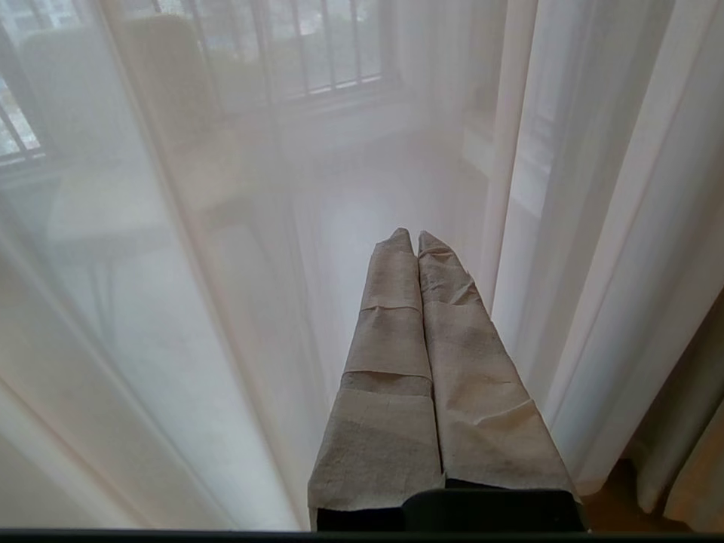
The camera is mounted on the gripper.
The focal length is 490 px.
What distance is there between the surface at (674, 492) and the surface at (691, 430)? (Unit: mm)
My estimate is 188 mm.
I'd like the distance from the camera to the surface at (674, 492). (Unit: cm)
Looks like 95.4 cm.
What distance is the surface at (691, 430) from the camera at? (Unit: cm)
It's about 85.8 cm away.
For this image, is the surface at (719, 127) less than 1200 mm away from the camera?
Yes
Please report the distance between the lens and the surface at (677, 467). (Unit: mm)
911 mm from the camera.
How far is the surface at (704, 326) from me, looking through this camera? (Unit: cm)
That's 73.5 cm.
